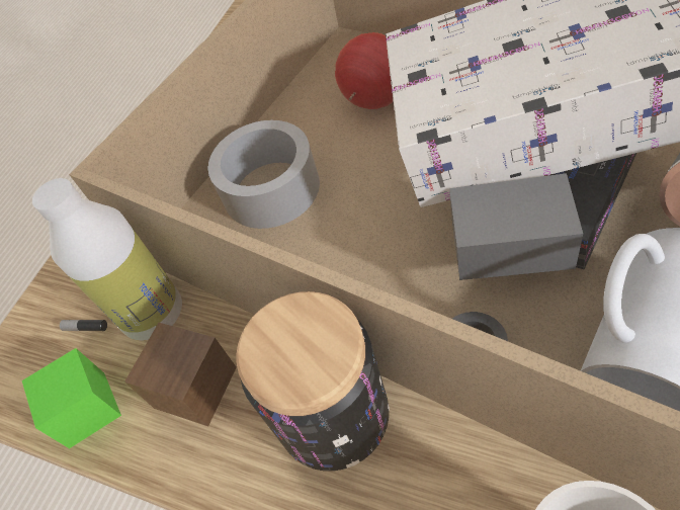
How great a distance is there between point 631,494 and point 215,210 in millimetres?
442

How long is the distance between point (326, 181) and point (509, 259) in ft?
0.75

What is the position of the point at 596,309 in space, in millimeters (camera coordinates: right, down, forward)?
(200, 42, 475)

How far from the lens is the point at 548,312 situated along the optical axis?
0.48 metres

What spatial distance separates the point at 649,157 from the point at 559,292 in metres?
0.17

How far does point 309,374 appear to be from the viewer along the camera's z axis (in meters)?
0.36

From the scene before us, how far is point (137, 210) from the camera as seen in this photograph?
48.3cm

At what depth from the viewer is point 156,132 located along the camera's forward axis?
0.56m

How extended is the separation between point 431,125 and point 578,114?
9.8 centimetres

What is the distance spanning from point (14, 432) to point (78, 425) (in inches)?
3.01

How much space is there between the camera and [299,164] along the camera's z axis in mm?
560

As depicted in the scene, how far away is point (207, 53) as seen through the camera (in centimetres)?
58.2

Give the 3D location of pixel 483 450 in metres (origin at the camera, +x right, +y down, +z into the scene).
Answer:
(0.101, 0.139, 0.430)

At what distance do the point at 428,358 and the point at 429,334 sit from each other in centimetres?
3.6

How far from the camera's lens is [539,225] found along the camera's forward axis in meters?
0.43

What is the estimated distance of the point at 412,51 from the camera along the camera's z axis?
49.8cm

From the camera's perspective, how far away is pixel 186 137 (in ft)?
1.95

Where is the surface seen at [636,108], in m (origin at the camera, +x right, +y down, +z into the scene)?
(0.199, -0.098, 0.408)
